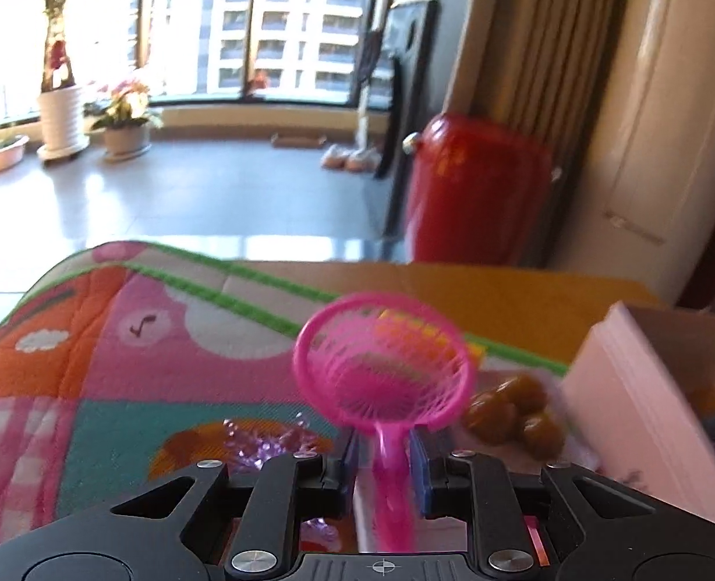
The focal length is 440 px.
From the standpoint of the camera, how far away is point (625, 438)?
0.161 m

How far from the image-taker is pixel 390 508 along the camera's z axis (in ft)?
0.347

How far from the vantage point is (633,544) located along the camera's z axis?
52mm

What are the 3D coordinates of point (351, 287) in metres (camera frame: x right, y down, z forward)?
(-0.004, -0.002, 0.293)

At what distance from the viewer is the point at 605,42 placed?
707 millimetres

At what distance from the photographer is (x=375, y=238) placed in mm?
1583

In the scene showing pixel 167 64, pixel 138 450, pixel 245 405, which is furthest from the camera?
pixel 167 64

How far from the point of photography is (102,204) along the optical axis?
158.6cm

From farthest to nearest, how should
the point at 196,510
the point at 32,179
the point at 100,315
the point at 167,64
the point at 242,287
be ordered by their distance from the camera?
the point at 167,64 → the point at 32,179 → the point at 242,287 → the point at 100,315 → the point at 196,510

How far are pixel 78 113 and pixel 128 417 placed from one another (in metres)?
2.478

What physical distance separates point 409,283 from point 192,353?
15.9 centimetres

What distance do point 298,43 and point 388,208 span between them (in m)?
1.549

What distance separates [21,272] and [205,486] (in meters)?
1.560

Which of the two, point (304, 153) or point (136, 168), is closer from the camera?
point (136, 168)

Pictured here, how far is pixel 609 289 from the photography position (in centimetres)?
35.5

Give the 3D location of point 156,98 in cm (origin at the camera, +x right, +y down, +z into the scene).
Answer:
(-120.4, -116.4, 223.7)

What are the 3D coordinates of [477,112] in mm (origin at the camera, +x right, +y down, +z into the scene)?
(248, -384, 856)

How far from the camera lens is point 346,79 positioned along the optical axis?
8.014 feet

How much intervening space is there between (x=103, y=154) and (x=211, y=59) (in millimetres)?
833

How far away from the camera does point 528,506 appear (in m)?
0.080

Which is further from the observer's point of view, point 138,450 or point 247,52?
point 247,52

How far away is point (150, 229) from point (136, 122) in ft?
3.041

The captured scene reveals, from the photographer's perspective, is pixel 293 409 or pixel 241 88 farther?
pixel 241 88
